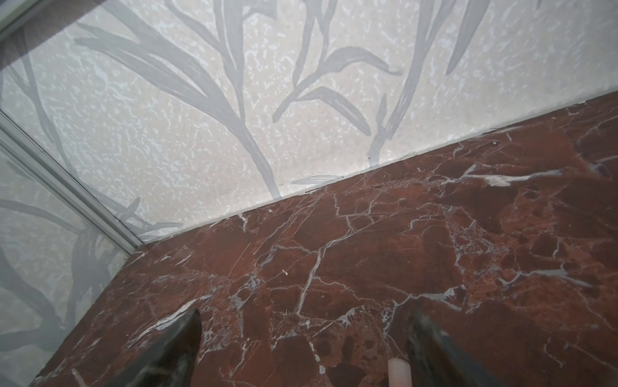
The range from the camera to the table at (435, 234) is 239 millimeters.
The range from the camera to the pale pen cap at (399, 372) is 157 millimeters.
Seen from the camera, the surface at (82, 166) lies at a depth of 438 millimeters.
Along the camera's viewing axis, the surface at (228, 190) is 460 millimeters out.
